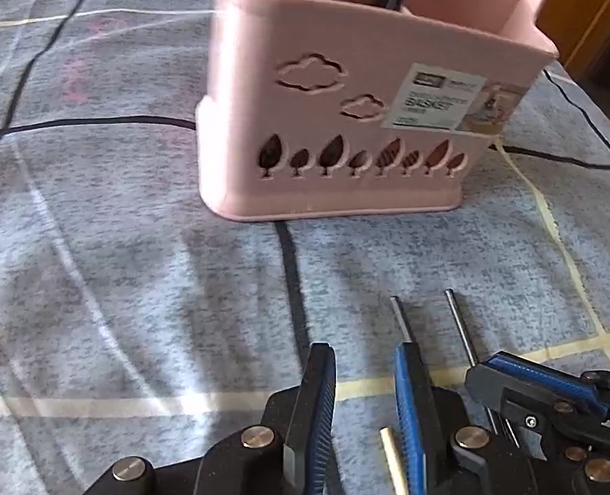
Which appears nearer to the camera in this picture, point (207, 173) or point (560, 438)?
point (560, 438)

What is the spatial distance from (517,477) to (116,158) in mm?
213

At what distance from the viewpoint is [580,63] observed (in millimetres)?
1436

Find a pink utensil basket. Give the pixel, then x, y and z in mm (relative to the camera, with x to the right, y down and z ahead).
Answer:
[374, 107], at (27, -57, 165)

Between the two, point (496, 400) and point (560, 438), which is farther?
point (496, 400)

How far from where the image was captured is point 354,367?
0.540ft

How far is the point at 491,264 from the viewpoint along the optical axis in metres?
0.21

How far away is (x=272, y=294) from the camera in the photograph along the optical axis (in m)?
0.18

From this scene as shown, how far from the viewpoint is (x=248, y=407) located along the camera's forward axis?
0.485ft

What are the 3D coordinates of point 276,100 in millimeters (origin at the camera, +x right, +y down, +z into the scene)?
(-12, -55, 154)

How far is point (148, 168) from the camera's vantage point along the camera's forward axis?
7.98 inches

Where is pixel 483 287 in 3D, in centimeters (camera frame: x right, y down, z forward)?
(9.0, 2.1, 20.2)

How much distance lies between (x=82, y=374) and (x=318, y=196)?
133mm

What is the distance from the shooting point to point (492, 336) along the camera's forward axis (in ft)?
0.61

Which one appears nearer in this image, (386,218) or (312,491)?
(312,491)

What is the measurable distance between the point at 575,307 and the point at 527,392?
98mm

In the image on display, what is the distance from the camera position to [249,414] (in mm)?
146

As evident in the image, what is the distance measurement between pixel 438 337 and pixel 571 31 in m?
1.74
